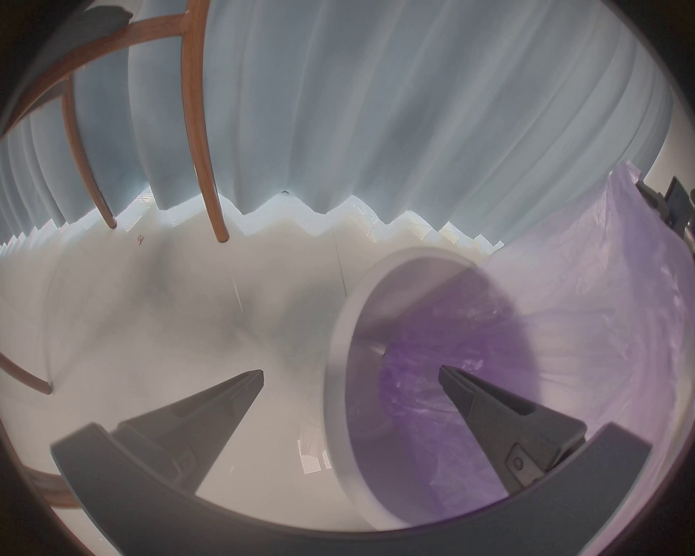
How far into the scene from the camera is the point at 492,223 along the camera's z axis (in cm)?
63.6

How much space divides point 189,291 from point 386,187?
0.487 meters

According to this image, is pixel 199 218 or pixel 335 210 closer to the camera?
pixel 199 218

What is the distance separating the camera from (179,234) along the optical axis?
1.050 ft

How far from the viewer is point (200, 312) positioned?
0.879 feet

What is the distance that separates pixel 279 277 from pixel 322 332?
0.135 metres

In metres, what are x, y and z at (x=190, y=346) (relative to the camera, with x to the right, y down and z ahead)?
(-0.252, 0.111, 0.235)

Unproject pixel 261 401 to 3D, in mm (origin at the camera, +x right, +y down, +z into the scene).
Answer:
(-131, 189, 240)

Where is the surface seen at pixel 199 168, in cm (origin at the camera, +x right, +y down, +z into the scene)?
(-21.3, -15.9, 20.2)

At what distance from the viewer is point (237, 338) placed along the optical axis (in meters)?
0.271

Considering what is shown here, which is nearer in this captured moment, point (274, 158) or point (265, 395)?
point (265, 395)

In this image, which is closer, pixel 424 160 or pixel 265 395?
pixel 265 395

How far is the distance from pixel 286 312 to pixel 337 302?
0.330ft

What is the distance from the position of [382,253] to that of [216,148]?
43.8 cm

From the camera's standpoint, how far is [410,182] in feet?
1.270

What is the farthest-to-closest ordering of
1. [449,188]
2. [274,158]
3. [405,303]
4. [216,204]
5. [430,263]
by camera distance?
[449,188] → [274,158] → [216,204] → [405,303] → [430,263]

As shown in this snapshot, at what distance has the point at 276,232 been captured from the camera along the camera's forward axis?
40.7cm

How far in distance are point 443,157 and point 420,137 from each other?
168mm

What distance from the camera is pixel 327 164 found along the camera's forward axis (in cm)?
32.7

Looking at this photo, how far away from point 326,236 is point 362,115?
27.2 centimetres

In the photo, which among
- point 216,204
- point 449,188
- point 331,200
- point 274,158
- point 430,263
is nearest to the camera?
point 430,263

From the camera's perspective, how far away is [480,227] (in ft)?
2.005

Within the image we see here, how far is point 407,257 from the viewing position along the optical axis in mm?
141
